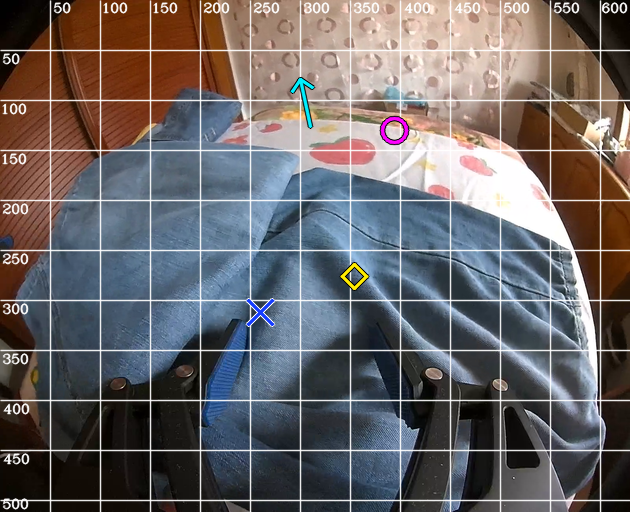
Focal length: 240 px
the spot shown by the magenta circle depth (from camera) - 30 cm
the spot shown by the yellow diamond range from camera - 13 cm
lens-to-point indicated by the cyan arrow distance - 159 cm
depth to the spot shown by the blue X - 12 cm
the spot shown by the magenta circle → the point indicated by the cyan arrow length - 184 cm
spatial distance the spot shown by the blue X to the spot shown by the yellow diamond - 5 cm
